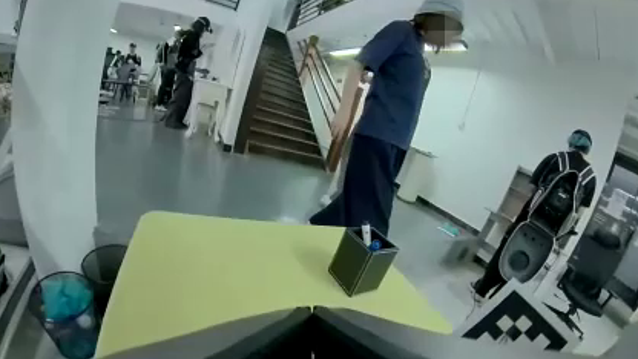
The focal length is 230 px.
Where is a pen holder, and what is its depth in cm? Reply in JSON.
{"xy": [358, 269], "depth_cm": 43.4}
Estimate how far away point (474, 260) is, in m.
2.417
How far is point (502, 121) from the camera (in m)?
2.363
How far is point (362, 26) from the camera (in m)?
3.282
